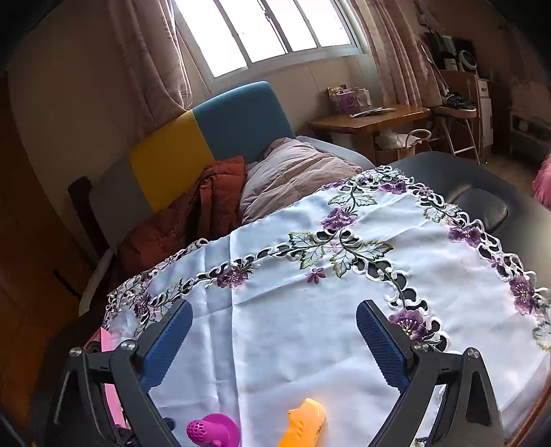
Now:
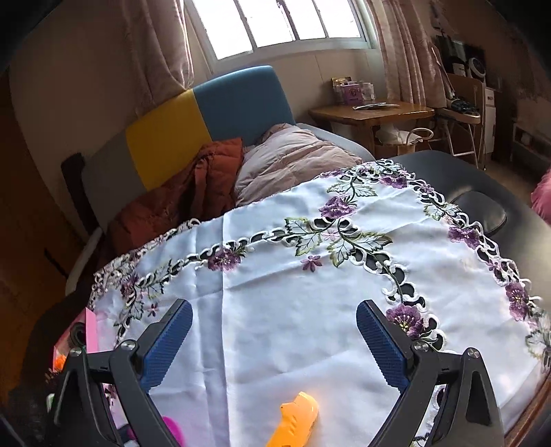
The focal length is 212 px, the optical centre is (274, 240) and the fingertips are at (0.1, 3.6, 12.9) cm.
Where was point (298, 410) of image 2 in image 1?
[304, 416]
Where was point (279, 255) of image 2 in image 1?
[284, 269]
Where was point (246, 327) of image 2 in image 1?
[254, 340]
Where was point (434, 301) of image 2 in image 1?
[436, 303]
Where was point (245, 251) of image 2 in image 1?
[252, 268]
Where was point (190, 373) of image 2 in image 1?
[203, 385]
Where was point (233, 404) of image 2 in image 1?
[244, 413]
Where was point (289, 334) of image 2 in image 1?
[295, 345]
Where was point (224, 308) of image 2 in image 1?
[234, 323]
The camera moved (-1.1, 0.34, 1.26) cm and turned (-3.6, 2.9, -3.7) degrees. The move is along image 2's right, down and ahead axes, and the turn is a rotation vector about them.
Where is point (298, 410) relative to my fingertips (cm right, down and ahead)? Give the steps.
In image 1: (304, 416)
Lens distortion: too large to triangulate
Estimated depth ~ 13.4 cm
Right of the camera ~ 2.0 cm
Down from the camera ~ 14.2 cm
Offset = (right, down, depth) - fingertips = (2.0, 14.2, 13.4) - (0.1, 3.6, 12.9) = (1.9, 10.6, 0.5) cm
Between the fingers? no
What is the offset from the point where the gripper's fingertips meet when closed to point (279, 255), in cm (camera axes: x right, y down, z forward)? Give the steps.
In image 1: (284, 269)
Lens distortion: small
Corrected for the turn = (284, 269) rotated by (3.6, -2.9, 3.7) degrees = (272, 256)
Disparity in x = 272 - 279 = -7 px, too small to triangulate
Estimated depth ~ 31.6 cm
Right of the camera ~ 0.9 cm
Down from the camera ~ 2.2 cm
Offset = (right, down, depth) - fingertips = (0.9, 2.2, 31.6) - (0.1, 3.6, 12.9) = (0.8, -1.4, 18.7) cm
Between the fingers? no
